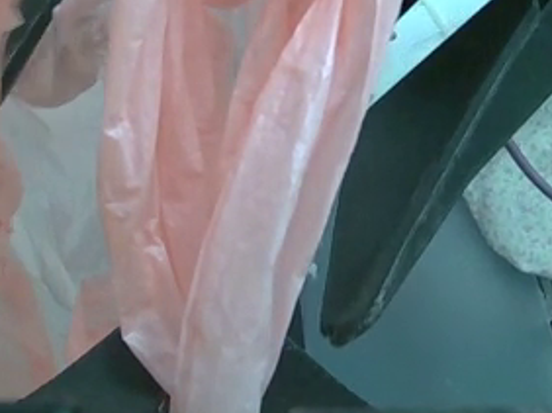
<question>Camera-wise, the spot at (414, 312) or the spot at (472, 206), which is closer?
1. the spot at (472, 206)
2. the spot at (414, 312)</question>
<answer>2. the spot at (414, 312)</answer>
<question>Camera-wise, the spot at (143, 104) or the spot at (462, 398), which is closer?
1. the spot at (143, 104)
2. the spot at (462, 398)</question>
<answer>1. the spot at (143, 104)</answer>
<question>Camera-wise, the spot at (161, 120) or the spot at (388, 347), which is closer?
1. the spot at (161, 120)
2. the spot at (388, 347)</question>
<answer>1. the spot at (161, 120)</answer>
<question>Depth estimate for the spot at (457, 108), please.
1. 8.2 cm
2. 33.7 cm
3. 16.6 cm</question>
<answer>3. 16.6 cm</answer>
